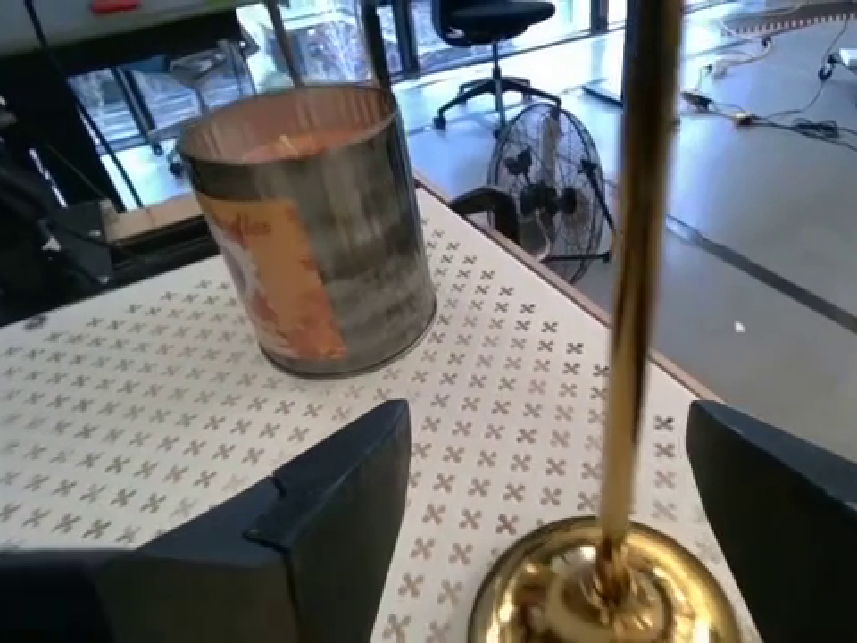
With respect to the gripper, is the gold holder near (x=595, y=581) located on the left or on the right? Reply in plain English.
In the photo, the gold holder near (x=595, y=581) is found to the right of the gripper.

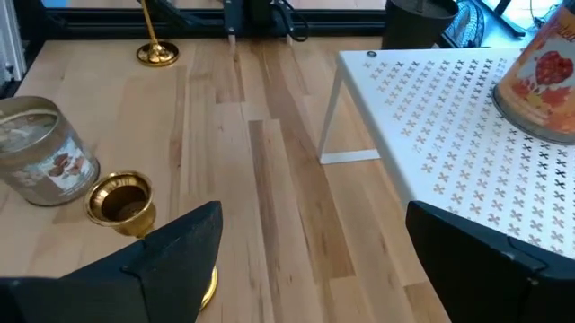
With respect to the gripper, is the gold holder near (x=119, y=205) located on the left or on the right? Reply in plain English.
In the photo, the gold holder near (x=119, y=205) is found to the left of the gripper.

